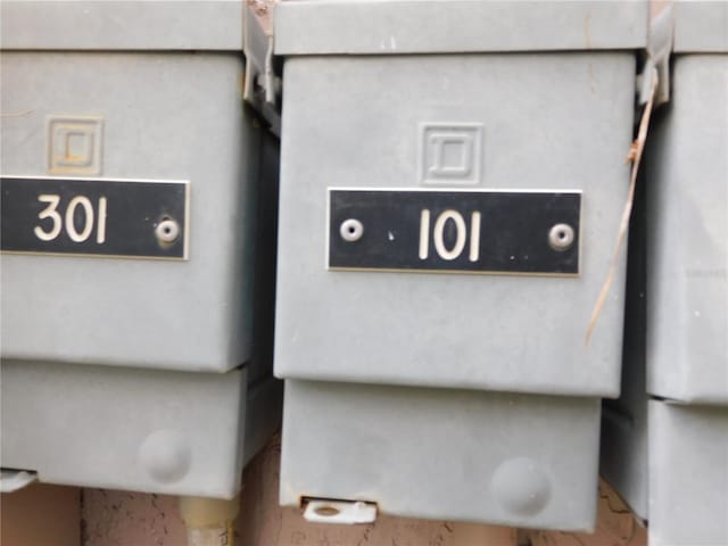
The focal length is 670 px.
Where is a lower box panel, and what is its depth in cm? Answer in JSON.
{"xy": [444, 452], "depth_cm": 37.3}
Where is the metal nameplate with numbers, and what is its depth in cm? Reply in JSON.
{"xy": [455, 230], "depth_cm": 35.2}
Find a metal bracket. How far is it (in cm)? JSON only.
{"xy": [658, 58], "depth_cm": 35.6}
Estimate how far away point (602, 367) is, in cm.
34.6
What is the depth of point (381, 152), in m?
0.357
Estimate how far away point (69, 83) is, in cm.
37.6
